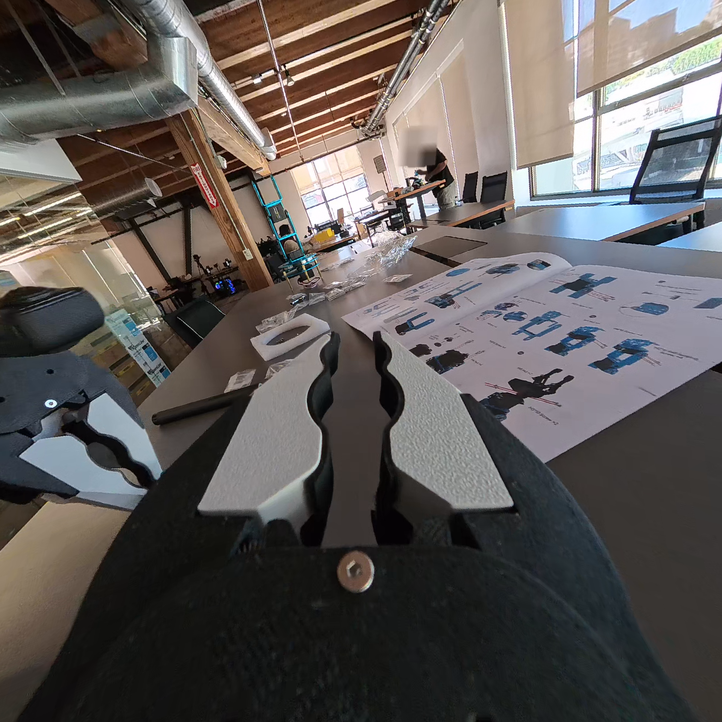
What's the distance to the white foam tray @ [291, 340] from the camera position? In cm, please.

48.3 centimetres.

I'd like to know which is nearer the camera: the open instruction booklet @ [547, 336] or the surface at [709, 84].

The open instruction booklet @ [547, 336].

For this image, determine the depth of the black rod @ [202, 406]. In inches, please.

14.8 inches.

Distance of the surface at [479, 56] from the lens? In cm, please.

420.0 centimetres.

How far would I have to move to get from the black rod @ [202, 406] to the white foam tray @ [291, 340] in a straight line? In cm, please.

16.4 centimetres.

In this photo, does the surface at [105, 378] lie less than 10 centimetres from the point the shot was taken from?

No.

